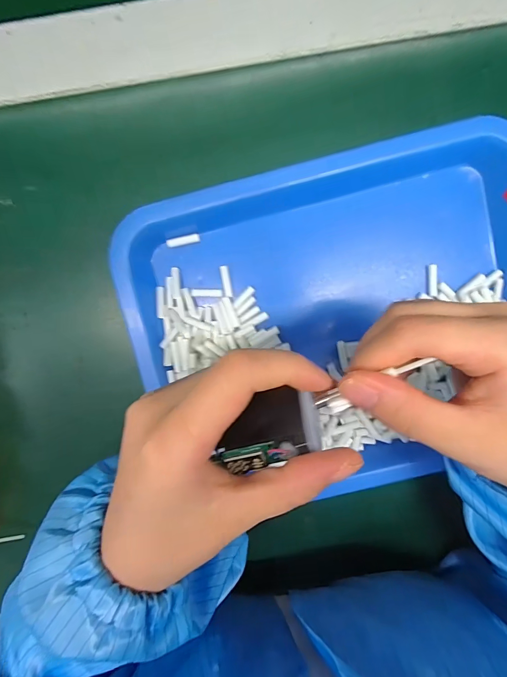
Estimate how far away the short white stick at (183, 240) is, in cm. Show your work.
Edges: (166, 244), (200, 237)
True size ≈ 2.4 cm
Apparent size = √((200 − 166)² + (244 − 237)²) = 35 px
Focal length ≈ 360 px
Depth = focal length × true size / apparent size = 360 × 2.4 / 35 = 24.7 cm
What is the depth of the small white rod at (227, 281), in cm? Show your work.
Edges: (223, 265), (228, 297)
True size ≈ 2.3 cm
Apparent size = √((228 − 223)² + (297 − 265)²) = 32 px
Depth = focal length × true size / apparent size = 360 × 2.3 / 32 = 25.9 cm
